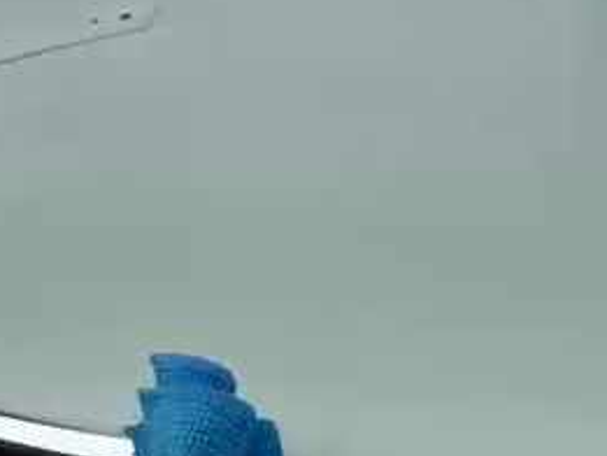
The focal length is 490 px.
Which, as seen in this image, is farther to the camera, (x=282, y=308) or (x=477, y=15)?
(x=477, y=15)

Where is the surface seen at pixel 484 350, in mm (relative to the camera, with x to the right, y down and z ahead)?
(83, 50, 203)

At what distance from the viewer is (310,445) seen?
0.593 feet

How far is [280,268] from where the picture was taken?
9.02 inches

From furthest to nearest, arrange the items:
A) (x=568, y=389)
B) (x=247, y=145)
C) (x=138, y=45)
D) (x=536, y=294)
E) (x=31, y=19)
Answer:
(x=31, y=19) → (x=138, y=45) → (x=247, y=145) → (x=536, y=294) → (x=568, y=389)

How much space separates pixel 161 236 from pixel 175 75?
0.461 feet

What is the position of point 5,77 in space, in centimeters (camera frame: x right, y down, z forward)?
(-24.9, -14.2, 35.9)

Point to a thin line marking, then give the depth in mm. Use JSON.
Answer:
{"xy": [38, 52], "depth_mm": 374}

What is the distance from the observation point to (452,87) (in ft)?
0.994

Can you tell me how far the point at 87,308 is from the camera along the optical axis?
220mm

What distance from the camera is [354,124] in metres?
0.284

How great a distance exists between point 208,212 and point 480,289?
0.141m

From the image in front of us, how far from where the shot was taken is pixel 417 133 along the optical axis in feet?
0.915

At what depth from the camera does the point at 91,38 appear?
0.371 m

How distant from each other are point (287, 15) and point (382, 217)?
20.5 centimetres

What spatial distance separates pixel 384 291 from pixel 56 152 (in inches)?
8.74

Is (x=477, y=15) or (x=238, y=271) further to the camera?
(x=477, y=15)

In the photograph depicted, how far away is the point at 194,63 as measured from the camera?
332 mm

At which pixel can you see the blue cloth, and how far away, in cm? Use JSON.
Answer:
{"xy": [208, 438], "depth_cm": 10.1}
